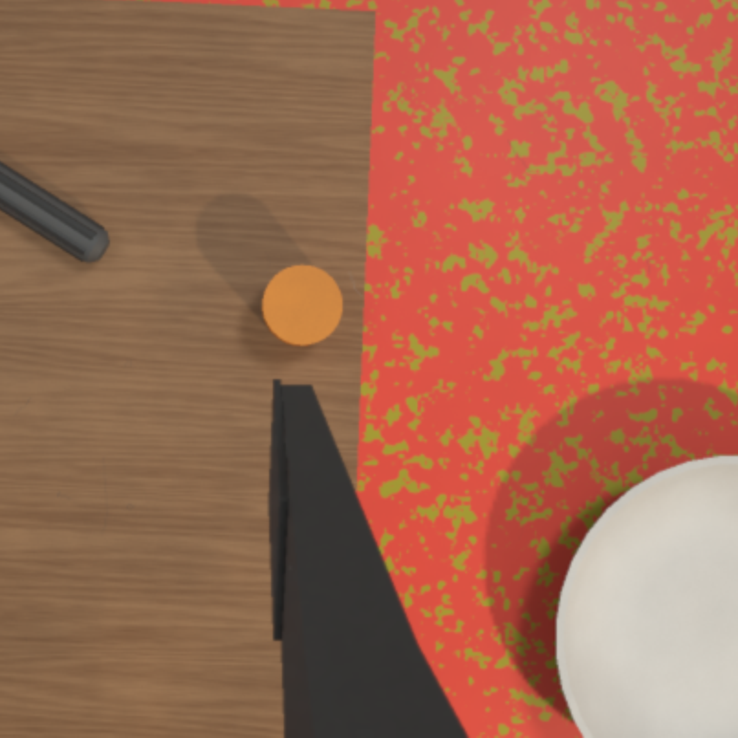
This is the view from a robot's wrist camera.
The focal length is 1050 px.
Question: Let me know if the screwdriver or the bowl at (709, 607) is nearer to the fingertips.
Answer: The screwdriver, it's closer.

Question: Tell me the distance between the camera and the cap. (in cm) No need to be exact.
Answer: Approximately 40 centimeters.

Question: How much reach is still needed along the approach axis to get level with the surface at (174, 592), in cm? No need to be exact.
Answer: 24 centimeters forward.

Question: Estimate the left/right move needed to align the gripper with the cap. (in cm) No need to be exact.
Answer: Best guess: 4 centimeters right.

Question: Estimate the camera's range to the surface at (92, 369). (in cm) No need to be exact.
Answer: It's 43 centimeters away.

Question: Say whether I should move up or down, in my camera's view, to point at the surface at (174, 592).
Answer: In the picture, down.

